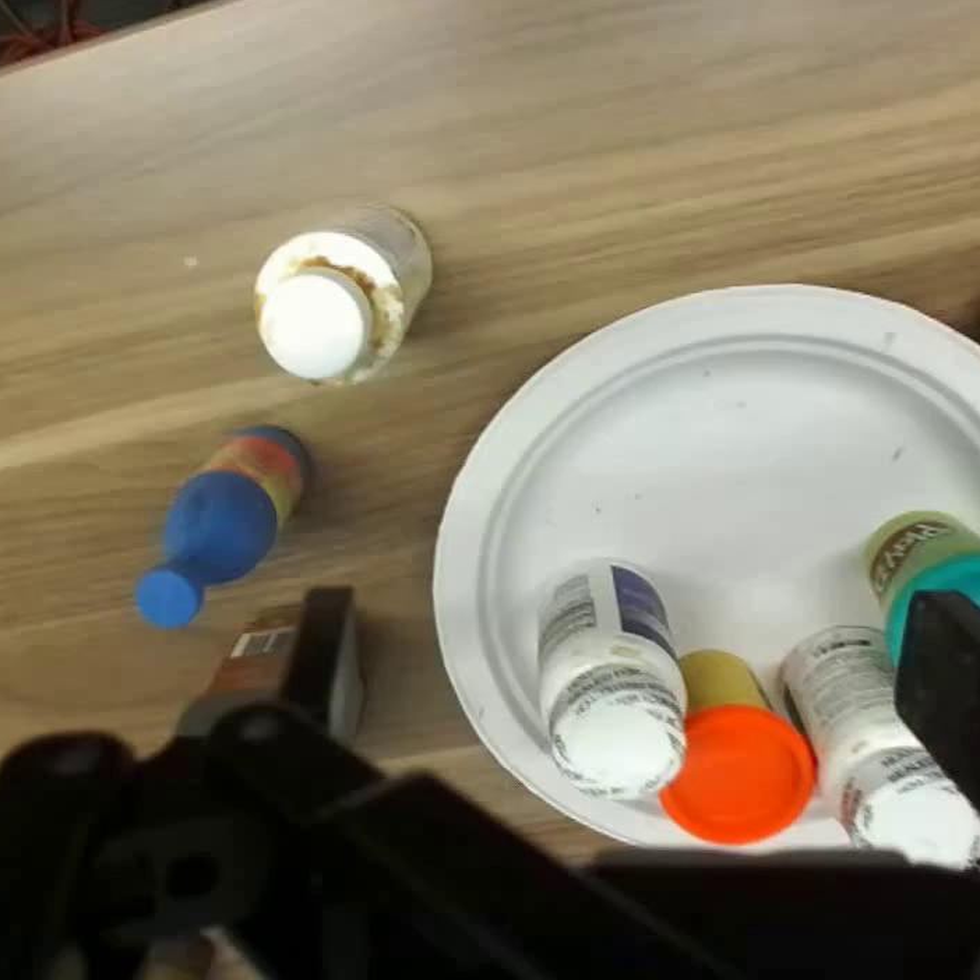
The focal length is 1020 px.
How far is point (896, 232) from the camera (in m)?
0.324
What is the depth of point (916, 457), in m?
0.346
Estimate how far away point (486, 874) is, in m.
0.085
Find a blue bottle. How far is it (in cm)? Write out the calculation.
Pixel: (232, 507)
Edge pixels: (180, 487), (256, 563)
Size in the image = √((256 − 180)² + (563 − 487)²) = 107 px
True size ≈ 3.3 cm
Depth = focal length × true size / size in the image = 1020 × 3.3 / 107 = 31.5 cm
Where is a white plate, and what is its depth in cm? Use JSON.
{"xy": [778, 412], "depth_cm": 34.6}
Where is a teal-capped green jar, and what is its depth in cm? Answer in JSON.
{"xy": [927, 556], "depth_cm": 31.8}
